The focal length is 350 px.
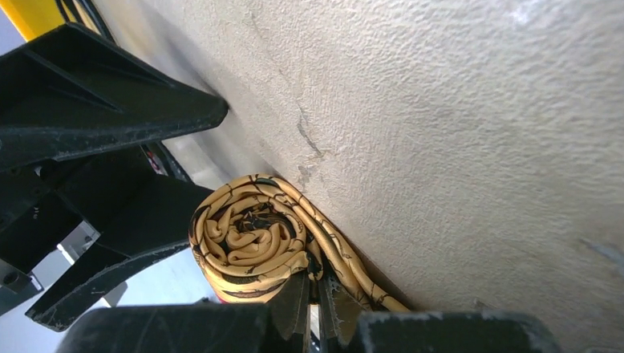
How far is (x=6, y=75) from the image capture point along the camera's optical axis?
137 mm

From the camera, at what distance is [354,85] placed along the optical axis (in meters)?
0.071

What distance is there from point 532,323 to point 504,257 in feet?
0.113

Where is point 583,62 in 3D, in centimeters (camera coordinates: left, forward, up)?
(-3.0, 3.7, 1.2)

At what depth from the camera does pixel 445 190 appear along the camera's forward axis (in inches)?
2.62

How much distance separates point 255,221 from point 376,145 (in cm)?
7.6

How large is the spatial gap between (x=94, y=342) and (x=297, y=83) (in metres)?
0.072

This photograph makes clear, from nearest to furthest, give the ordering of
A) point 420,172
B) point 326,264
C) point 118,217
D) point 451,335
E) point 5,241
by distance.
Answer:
1. point 451,335
2. point 420,172
3. point 326,264
4. point 5,241
5. point 118,217

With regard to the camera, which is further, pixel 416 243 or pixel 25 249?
pixel 25 249

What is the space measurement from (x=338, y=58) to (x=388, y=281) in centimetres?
7.4

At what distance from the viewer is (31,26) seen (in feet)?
1.321

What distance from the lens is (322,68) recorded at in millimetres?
78

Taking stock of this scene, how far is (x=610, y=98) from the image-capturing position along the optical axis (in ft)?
0.120

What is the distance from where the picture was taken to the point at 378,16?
2.23 inches

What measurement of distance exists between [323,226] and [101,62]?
0.405ft

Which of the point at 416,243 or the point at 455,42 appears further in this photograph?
the point at 416,243

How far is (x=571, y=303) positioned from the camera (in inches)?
2.21

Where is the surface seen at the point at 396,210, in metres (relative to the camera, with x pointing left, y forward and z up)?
(-0.021, 0.085, -0.008)

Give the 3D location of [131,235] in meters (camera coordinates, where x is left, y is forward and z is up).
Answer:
(0.102, 0.198, -0.033)

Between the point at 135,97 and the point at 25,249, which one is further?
the point at 25,249

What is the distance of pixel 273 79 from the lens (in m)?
0.101

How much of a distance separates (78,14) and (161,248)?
32.3 cm

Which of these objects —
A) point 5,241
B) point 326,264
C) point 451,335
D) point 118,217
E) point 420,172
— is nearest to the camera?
point 451,335
